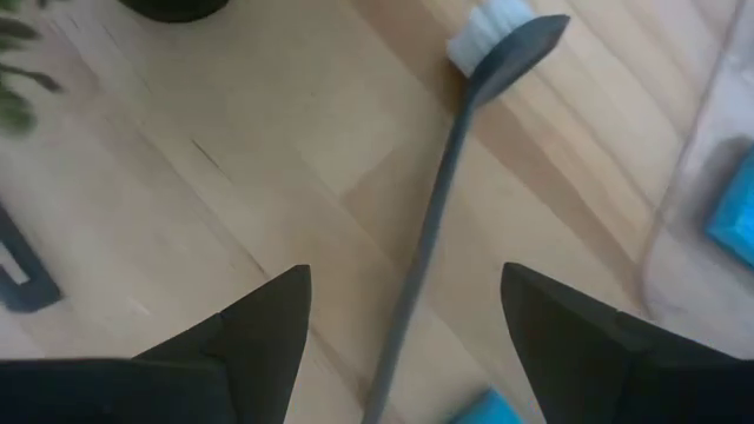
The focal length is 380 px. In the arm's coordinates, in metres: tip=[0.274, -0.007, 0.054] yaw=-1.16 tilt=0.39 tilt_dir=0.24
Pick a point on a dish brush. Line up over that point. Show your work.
Dish brush: at (432, 223)
Where the gripper would land: (385, 258)
Error right in the image ≈ 0.022 m
Error up in the image ≈ 0.016 m
Image right, in the arm's axes = (cos(yaw), sin(yaw)) = (cos(-1.16), sin(-1.16)) = (0.399, -0.917)
Image up, in the arm's axes = (-sin(yaw), cos(yaw)) = (0.917, 0.399)
Move = error right * image right + error up * image up = 0.022 * (0.399, -0.917) + 0.016 * (0.917, 0.399) = (0.023, -0.014) m
Goal = tip + move = (0.274, -0.007) + (0.023, -0.014) = (0.297, -0.021) m
Distance to move = sqrt(0.023^2 + (-0.014)^2) = 0.027 m
Already lined up (within 0.02 m)? 0.027 >= 0.02, so no
